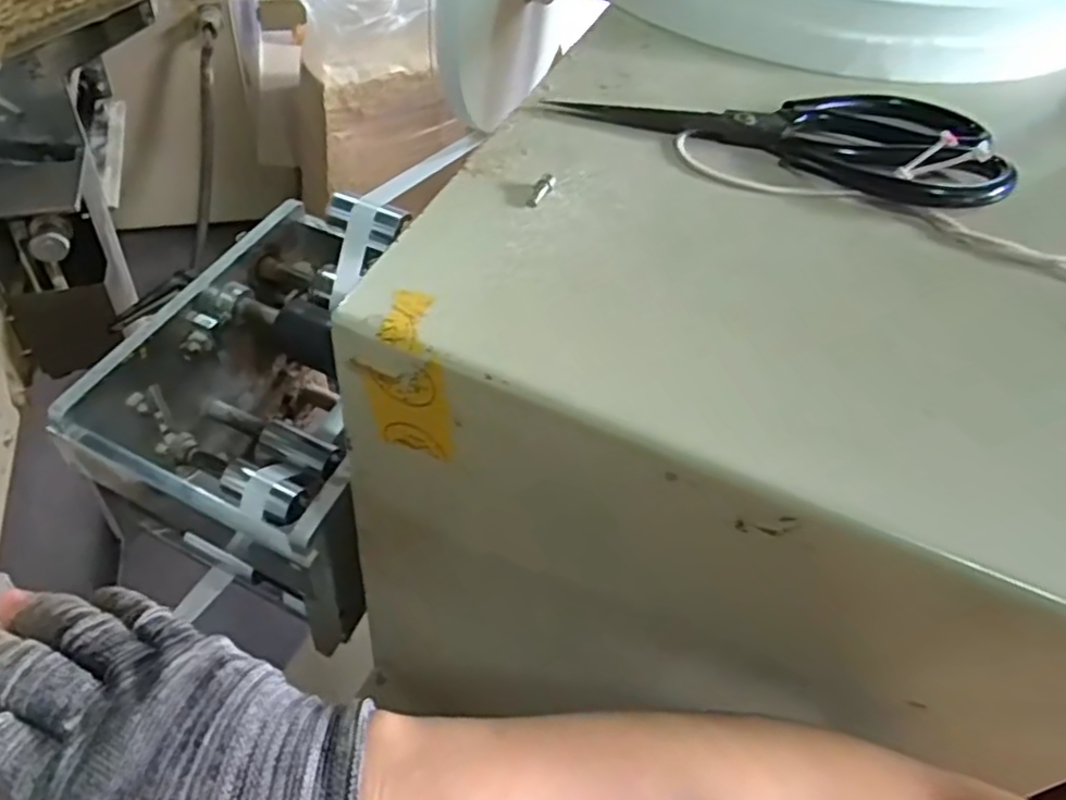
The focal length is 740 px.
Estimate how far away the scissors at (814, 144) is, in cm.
43.1
